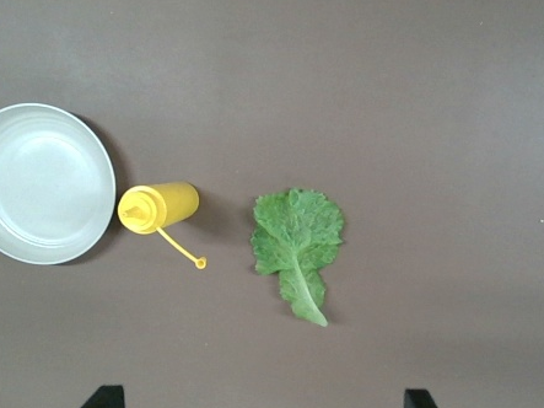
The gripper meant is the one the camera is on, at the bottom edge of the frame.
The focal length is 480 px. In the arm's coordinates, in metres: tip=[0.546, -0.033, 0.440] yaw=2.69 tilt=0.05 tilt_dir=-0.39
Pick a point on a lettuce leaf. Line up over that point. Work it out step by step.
Lettuce leaf: pixel (295, 239)
Going straight down, the gripper lands at: (304, 234)
Error right in the picture ≈ -0.012 m
Error up in the picture ≈ -0.005 m
Picture right, in the arm's axes = (cos(yaw), sin(yaw)) = (cos(2.69), sin(2.69)) = (-0.900, 0.436)
Picture up, in the arm's axes = (-sin(yaw), cos(yaw)) = (-0.436, -0.900)
Move = error right * picture right + error up * picture up = -0.012 * (-0.900, 0.436) + (-0.005) * (-0.436, -0.900) = (0.013, -0.001) m
Target = tip + move = (0.546, -0.033) + (0.013, -0.001) = (0.559, -0.034) m
Distance to move = sqrt(0.013^2 + (-0.001)^2) = 0.013 m
Lined up already (within 0.02 m)? 0.013 < 0.02, so yes
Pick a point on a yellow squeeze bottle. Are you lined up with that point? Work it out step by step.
Yellow squeeze bottle: pixel (160, 207)
Going straight down, the gripper lands at: (304, 234)
Error right in the picture ≈ -0.142 m
Error up in the picture ≈ 0.045 m
Picture right, in the arm's axes = (cos(yaw), sin(yaw)) = (cos(2.69), sin(2.69)) = (-0.900, 0.436)
Picture up, in the arm's axes = (-sin(yaw), cos(yaw)) = (-0.436, -0.900)
Move = error right * picture right + error up * picture up = -0.142 * (-0.900, 0.436) + 0.045 * (-0.436, -0.900) = (0.108, -0.102) m
Target = tip + move = (0.546, -0.033) + (0.108, -0.102) = (0.654, -0.135) m
Distance to move = sqrt(0.108^2 + (-0.102)^2) = 0.149 m
Lined up (within 0.02 m)? 0.149 >= 0.02, so no
